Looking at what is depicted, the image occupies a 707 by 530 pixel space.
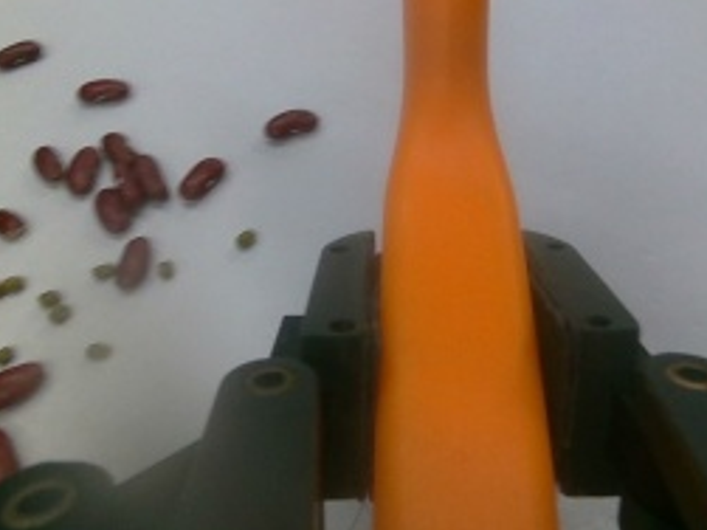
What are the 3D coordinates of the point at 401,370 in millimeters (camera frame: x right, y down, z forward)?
(6, 13, 78)

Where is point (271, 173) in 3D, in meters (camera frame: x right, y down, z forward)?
(-0.024, -0.028, 0.186)

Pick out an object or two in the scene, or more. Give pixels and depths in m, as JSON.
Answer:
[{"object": "handle", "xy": [454, 119], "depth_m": 0.087}]

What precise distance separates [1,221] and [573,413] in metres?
0.165

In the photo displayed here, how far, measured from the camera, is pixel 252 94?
202mm

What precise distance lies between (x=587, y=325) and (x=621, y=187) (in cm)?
12.4

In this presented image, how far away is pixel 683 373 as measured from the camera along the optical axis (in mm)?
67

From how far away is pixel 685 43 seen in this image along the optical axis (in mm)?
210

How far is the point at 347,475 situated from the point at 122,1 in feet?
0.694

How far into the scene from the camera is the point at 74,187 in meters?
0.183

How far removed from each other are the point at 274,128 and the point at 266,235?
1.47 inches

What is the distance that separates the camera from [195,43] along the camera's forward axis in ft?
0.704

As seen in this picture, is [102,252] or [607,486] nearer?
[607,486]

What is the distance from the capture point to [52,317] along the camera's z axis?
0.162 metres

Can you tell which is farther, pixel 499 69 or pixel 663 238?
pixel 499 69

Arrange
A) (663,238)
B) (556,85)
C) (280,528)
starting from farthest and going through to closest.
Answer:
(556,85) > (663,238) > (280,528)

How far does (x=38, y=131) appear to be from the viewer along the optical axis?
19.6cm

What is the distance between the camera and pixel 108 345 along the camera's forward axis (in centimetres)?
15.9
